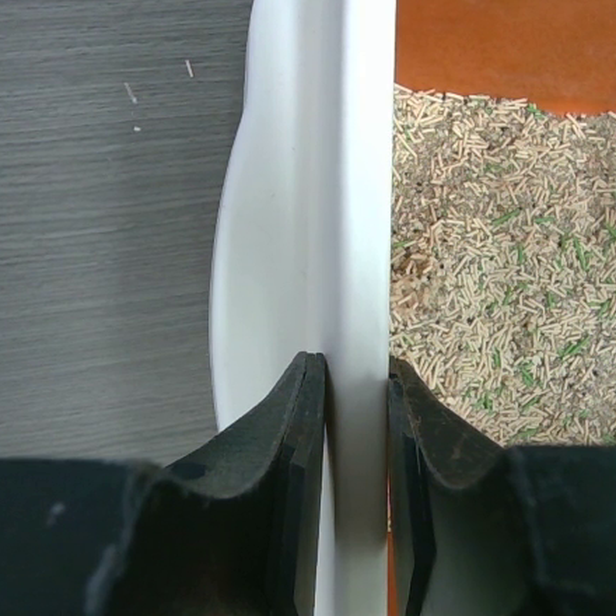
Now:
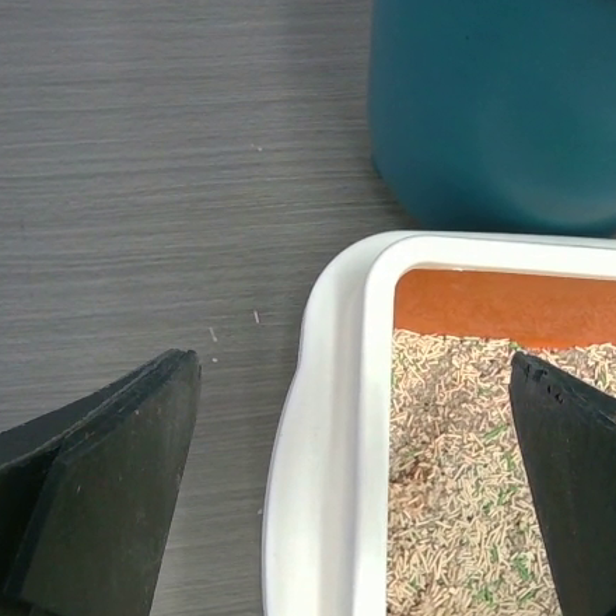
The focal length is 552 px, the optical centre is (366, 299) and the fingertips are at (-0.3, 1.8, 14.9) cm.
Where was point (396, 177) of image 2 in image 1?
out of view
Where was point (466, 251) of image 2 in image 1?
out of view
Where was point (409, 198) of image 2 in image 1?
out of view
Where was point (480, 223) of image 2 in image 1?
out of view
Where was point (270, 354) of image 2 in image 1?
[213, 121]
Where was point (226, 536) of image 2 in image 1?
[174, 349]
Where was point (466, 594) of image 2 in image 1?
[466, 403]
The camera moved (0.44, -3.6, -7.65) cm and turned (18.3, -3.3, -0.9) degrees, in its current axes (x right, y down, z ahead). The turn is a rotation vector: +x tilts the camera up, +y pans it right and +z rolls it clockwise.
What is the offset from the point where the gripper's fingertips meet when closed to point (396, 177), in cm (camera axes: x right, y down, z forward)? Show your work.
Match in image 1: out of view, so can't triangulate
Depth: about 34.1 cm
Right of the camera = (x - centre x) * depth / focal length = (396 - 366) * 34.1 / 552 = 1.9 cm
Down from the camera = (y - centre y) * depth / focal length = (177 - 299) * 34.1 / 552 = -7.5 cm
Offset = (right, down, depth) - fingertips = (1.9, -7.5, 34.1) - (-0.3, 1.8, 14.9) = (2.2, -9.3, 19.2) cm
Between the fingers? no
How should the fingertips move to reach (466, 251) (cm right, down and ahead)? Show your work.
Match in image 1: out of view, so can't triangulate
Depth: about 22.6 cm
Right of the camera = (x - centre x) * depth / focal length = (466 - 366) * 22.6 / 552 = 4.1 cm
Down from the camera = (y - centre y) * depth / focal length = (251 - 299) * 22.6 / 552 = -2.0 cm
Offset = (right, down, depth) - fingertips = (4.1, -2.0, 22.6) - (-0.3, 1.8, 14.9) = (4.4, -3.8, 7.7) cm
Between the fingers? no
